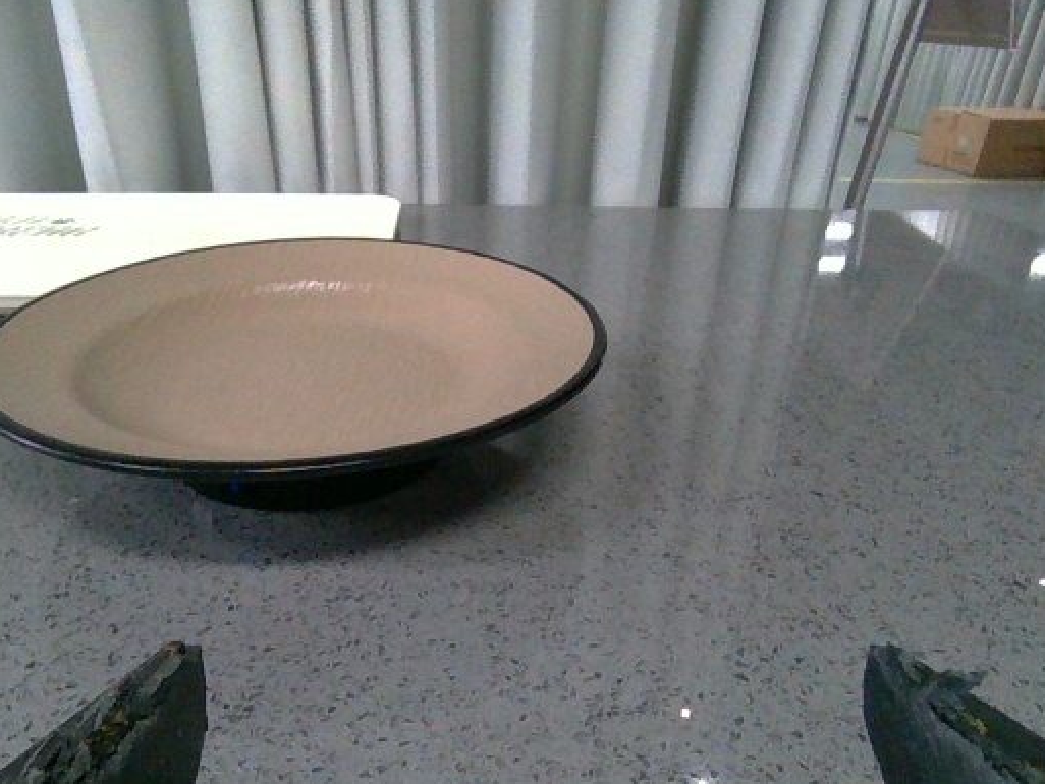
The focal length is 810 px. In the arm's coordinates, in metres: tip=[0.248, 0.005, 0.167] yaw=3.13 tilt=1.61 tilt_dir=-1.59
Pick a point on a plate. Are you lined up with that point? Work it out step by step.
Plate: at (290, 345)
Spot straight below the gripper: below the picture
Gap right in the picture ≈ -0.079 m
Gap up in the picture ≈ 0.263 m
Picture right, in the arm's axes = (cos(yaw), sin(yaw)) = (cos(3.13), sin(3.13)) = (-1.000, 0.012)
Picture up, in the arm's axes = (-sin(yaw), cos(yaw)) = (-0.012, -1.000)
Move = gap right × picture right + gap up × picture up = -0.079 × (-1.000, 0.012) + 0.263 × (-0.012, -1.000) = (0.076, -0.264) m
Target = tip + move = (0.248, 0.005) + (0.076, -0.264) = (0.324, -0.259) m
Distance to move = √(0.076² + (-0.264)²) = 0.275 m
Lined up (within 0.02 m)? 0.275 ≥ 0.02, so no
